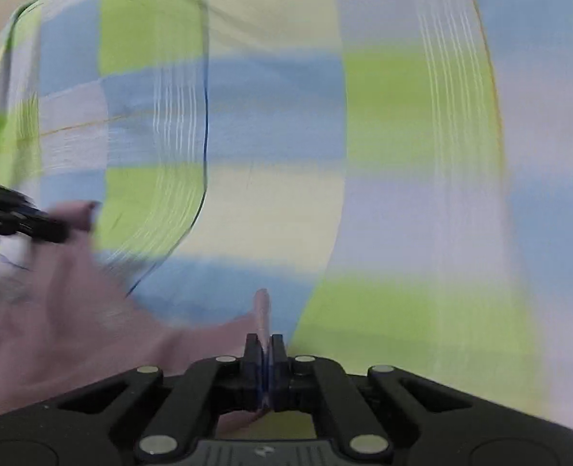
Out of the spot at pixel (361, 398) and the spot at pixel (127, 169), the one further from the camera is the spot at pixel (127, 169).
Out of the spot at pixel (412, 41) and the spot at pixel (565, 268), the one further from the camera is the spot at pixel (412, 41).
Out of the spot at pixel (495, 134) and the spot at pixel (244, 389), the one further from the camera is the spot at pixel (495, 134).
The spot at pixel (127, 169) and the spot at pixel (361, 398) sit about 46.4 cm from each other.
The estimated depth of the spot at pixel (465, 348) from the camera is 20.5 cm.
